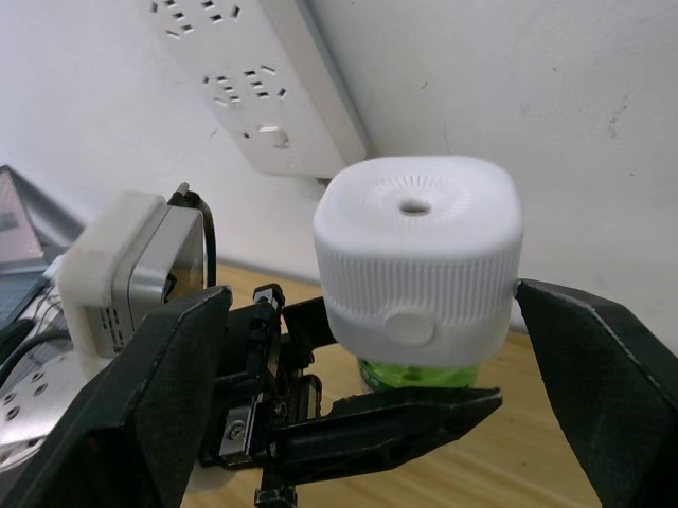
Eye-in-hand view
<question>Compared to 11cm, is the heater at (420, 254) wider?
a. No
b. Yes</question>
<answer>a</answer>
<question>Tell me the distance from the camera to the heater at (420, 254).
a. 8.9cm
b. 6.0cm
c. 13.2cm
d. 19.7cm</question>
<answer>a</answer>
